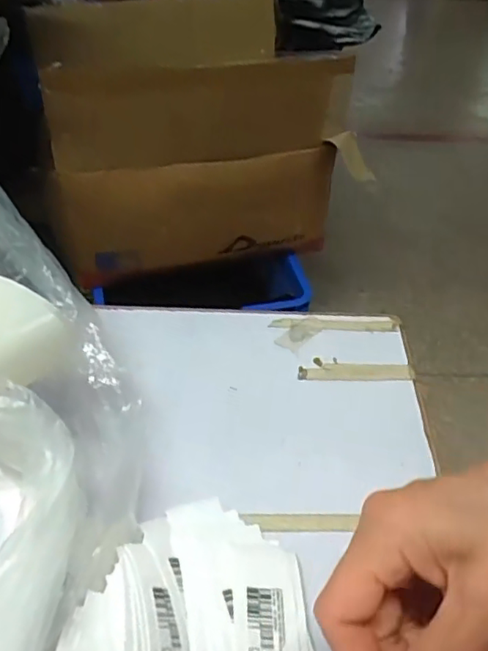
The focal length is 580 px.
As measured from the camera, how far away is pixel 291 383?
0.375 metres

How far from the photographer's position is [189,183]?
3.251 ft

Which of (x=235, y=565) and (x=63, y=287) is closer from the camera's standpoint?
(x=235, y=565)

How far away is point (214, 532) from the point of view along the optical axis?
0.294m

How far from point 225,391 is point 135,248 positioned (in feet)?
2.548

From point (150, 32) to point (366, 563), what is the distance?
1.219 metres

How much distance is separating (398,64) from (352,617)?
2709 millimetres

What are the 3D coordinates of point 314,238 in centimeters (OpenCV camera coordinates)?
(14.5, -17.8, 119.0)

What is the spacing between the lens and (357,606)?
209 millimetres

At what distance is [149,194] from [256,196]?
187mm

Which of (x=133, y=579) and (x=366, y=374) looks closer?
(x=133, y=579)

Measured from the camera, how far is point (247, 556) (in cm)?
28.4

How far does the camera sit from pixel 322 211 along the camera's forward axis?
1.149 metres

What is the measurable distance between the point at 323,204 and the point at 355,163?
0.379ft

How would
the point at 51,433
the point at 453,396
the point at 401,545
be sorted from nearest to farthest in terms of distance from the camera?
the point at 401,545 < the point at 51,433 < the point at 453,396

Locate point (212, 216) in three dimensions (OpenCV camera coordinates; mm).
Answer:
(-58, -198, 1058)

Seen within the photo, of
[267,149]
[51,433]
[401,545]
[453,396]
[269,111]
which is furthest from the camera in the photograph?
[453,396]

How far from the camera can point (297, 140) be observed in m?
1.082

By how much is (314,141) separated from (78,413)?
0.868 meters

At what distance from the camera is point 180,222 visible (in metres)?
1.059

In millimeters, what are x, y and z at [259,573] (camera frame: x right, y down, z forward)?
(7, 117, 277)

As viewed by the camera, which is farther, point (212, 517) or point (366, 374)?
point (366, 374)

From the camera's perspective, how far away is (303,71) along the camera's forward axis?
912 mm
